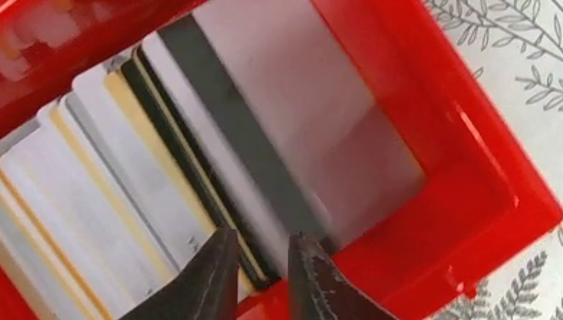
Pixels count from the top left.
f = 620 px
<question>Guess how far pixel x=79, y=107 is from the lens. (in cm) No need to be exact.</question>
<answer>Around 19 centimeters.</answer>
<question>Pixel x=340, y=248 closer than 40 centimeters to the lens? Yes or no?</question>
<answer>Yes.</answer>
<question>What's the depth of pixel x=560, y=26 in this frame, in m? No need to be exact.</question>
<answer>Around 0.22 meters.</answer>
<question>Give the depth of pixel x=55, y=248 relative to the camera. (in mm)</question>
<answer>Around 198 millimeters.</answer>
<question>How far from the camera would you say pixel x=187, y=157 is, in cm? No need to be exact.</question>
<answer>Around 20 centimeters.</answer>
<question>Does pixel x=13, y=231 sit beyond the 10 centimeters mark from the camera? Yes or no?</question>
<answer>Yes.</answer>
